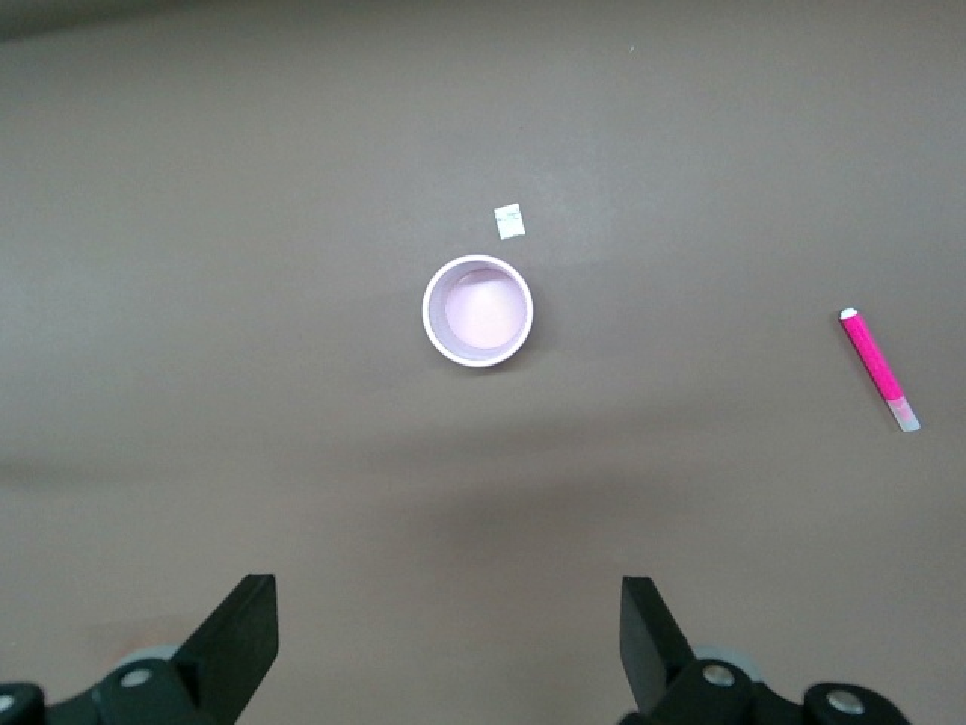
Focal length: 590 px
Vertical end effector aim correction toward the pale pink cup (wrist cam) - Up.
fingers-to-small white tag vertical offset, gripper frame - Up by 6.5 inches.
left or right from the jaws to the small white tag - Right.
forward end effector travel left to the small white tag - 16.2 inches.
